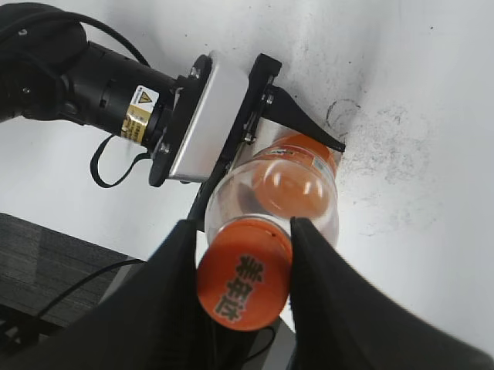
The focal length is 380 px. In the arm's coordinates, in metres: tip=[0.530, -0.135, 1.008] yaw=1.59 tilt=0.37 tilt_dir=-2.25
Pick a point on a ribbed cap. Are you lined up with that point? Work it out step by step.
Ribbed cap: pixel (245, 287)
Going straight down, the gripper lands at: (245, 249)
Gap right in the image ≈ 0.004 m
Gap up in the image ≈ -0.004 m
Image right, in the arm's axes = (cos(yaw), sin(yaw)) = (cos(1.59), sin(1.59)) = (-0.019, 1.000)
Image up, in the arm's axes = (-sin(yaw), cos(yaw)) = (-1.000, -0.019)
Move = gap right · image right + gap up · image up = 0.004 · (-0.019, 1.000) + (-0.004) · (-1.000, -0.019) = (0.004, 0.004) m
Target = tip + move = (0.530, -0.135) + (0.004, 0.004) = (0.534, -0.131) m
Length of the move = √(0.004² + 0.004²) = 0.006 m
Lined up (within 0.02 m)? 0.006 < 0.02, so yes
